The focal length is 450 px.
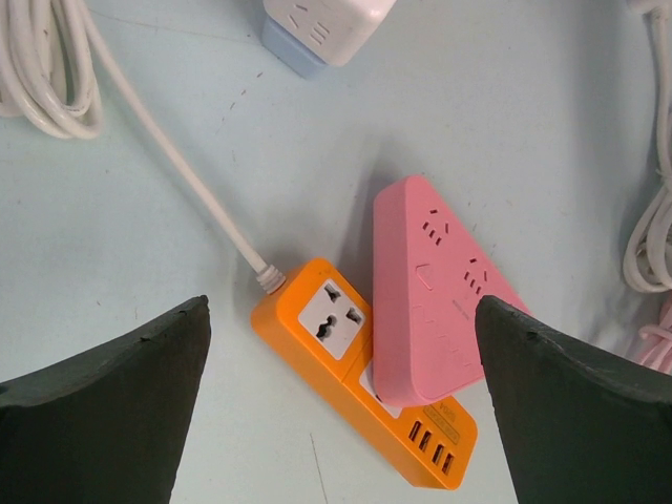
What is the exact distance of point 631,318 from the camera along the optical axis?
14.79 inches

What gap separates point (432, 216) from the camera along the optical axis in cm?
27.3

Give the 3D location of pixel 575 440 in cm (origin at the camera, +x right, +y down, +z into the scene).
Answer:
(4.6, 3.6, 8.4)

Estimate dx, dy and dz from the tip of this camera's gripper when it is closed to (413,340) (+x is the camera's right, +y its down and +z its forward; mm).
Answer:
(39, 27, 87)

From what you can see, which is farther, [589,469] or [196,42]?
[196,42]

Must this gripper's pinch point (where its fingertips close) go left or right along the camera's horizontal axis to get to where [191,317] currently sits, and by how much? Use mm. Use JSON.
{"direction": "left", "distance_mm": 44}

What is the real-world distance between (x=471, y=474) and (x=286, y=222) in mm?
223

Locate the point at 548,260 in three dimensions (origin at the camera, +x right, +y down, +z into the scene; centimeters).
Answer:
(16.6, 0.7, 34.8)

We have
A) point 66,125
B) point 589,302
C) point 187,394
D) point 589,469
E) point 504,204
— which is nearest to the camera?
point 589,469

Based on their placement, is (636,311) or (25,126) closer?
(25,126)

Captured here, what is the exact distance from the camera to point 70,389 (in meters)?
0.078

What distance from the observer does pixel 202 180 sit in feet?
0.868

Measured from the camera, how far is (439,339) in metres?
0.247

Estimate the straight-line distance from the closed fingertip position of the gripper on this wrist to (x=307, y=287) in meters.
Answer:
0.098

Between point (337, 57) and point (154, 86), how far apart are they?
10.5 centimetres

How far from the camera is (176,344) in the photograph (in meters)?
0.121

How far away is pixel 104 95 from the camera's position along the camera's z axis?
0.249m

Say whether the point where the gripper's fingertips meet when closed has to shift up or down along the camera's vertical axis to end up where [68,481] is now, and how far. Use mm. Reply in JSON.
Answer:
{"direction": "down", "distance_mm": 19}

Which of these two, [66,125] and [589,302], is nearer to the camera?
[66,125]

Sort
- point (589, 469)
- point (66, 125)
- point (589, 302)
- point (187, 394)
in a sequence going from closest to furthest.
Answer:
point (589, 469)
point (187, 394)
point (66, 125)
point (589, 302)

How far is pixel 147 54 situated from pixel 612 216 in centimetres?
36.8

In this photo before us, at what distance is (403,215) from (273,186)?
81 mm

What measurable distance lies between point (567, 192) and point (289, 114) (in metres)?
0.230

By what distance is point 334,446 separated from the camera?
11.25 inches

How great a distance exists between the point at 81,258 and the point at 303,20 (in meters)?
0.171

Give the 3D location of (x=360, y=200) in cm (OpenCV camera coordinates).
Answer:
(1.6, -3.4, 29.7)

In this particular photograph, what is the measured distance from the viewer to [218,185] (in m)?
0.267
